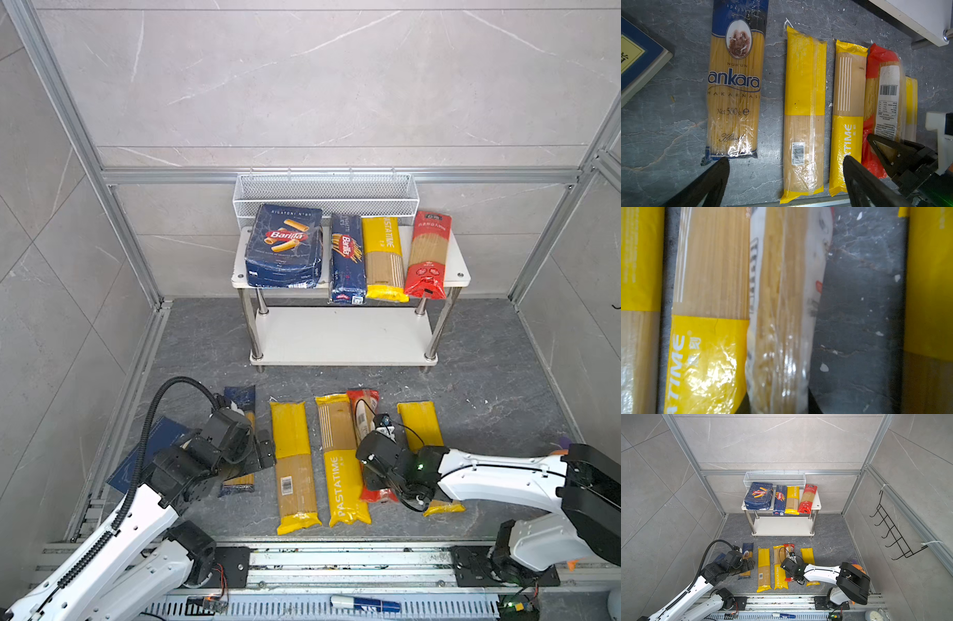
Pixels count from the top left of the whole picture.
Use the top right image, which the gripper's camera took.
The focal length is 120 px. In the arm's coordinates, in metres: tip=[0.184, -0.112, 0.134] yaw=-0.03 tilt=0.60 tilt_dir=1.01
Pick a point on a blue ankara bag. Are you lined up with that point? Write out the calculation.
Blue ankara bag: pixel (734, 86)
Spot straight below the gripper: (762, 131)
Error right in the image ≈ -0.047 m
Error up in the image ≈ 0.072 m
Image right, in the arm's axes = (cos(yaw), sin(yaw)) = (cos(-0.03), sin(-0.03)) = (1.000, -0.030)
Image up, in the arm's axes = (-sin(yaw), cos(yaw)) = (0.030, 1.000)
Move = error right * image right + error up * image up = -0.047 * (1.000, -0.030) + 0.072 * (0.030, 1.000) = (-0.045, 0.073) m
Target = tip + move = (0.184, -0.112) + (-0.045, 0.073) = (0.139, -0.039) m
Length of the move = sqrt((-0.045)^2 + 0.073^2) = 0.086 m
Lined up (within 0.02 m)? 0.086 >= 0.02, so no
